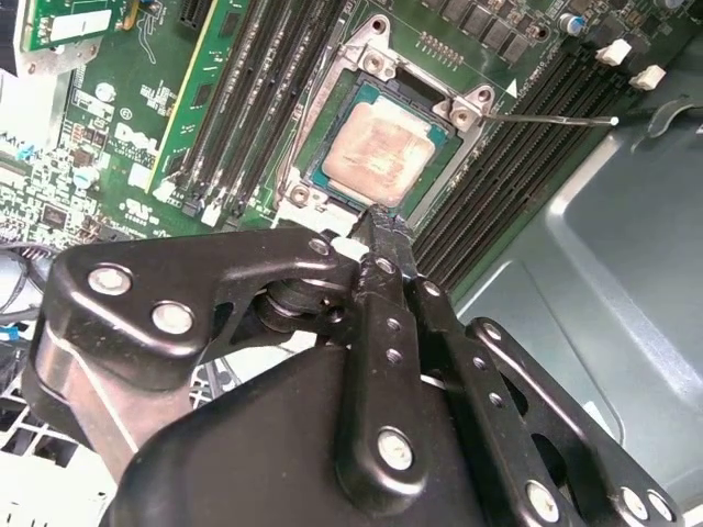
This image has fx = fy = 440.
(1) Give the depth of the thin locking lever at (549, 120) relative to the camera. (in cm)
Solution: 15.4 cm
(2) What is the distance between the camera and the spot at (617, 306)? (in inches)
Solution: 6.6 in
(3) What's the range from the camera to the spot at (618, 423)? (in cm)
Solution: 14.7 cm
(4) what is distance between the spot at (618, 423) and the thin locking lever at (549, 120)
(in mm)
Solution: 108 mm
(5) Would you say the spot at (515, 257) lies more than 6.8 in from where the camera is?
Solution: Yes
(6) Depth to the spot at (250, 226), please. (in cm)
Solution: 23.2 cm
